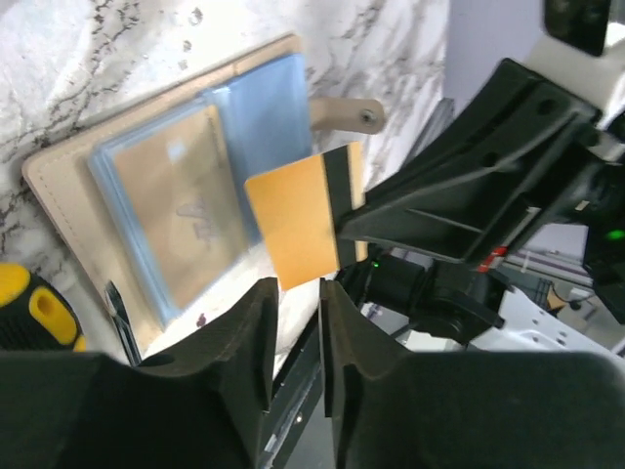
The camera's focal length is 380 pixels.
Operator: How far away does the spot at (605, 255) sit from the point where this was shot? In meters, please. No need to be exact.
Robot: 0.25 m
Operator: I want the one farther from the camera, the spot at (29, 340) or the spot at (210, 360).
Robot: The spot at (29, 340)
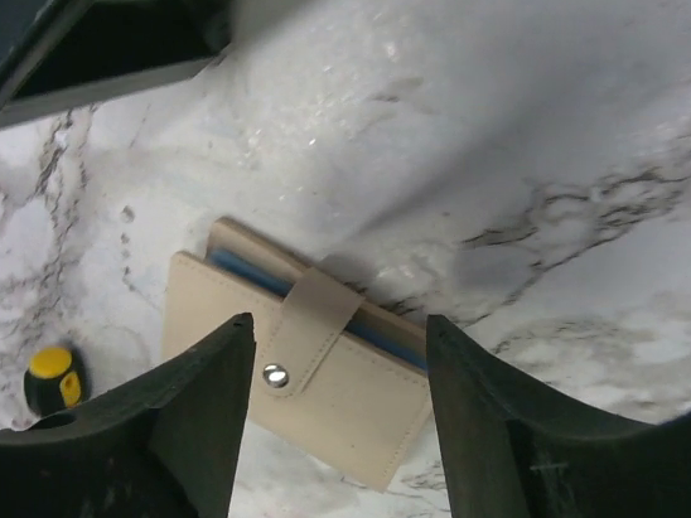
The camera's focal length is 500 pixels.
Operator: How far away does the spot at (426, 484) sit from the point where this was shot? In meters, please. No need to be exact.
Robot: 0.21 m
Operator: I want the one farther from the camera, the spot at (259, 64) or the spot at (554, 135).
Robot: The spot at (259, 64)
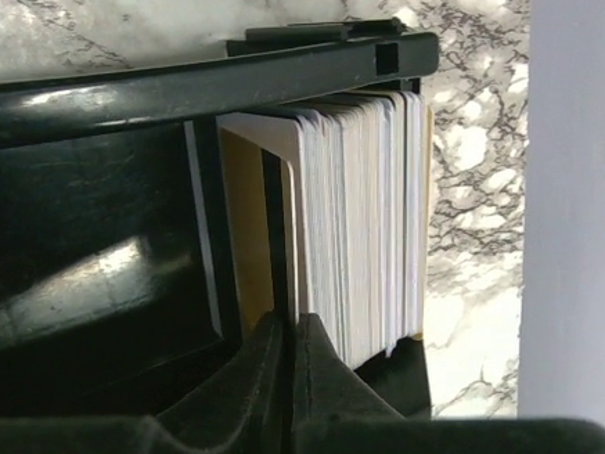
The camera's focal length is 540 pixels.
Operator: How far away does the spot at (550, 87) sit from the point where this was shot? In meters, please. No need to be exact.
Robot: 0.29 m
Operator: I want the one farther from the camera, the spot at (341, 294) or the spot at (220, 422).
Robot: The spot at (341, 294)
